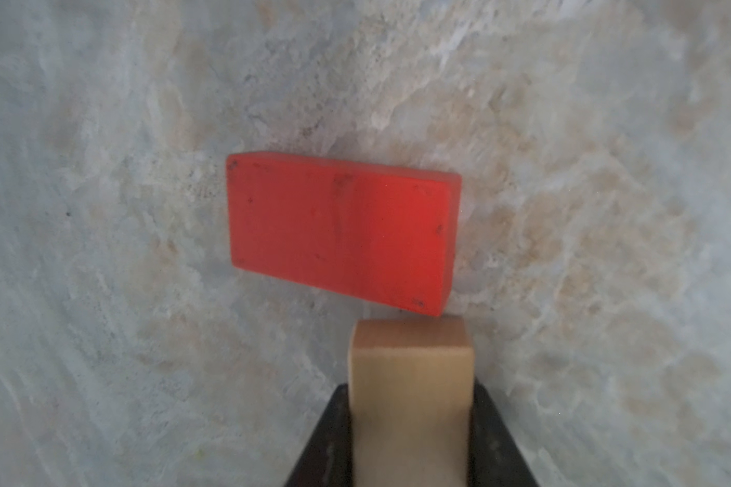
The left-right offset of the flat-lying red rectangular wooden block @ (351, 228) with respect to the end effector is 1.5 cm left.
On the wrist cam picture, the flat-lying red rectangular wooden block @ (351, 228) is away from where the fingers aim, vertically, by 4.5 cm up.
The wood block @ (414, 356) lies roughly 2.3 cm from the fingertips.
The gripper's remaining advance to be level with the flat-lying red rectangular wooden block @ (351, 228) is 0.9 cm.
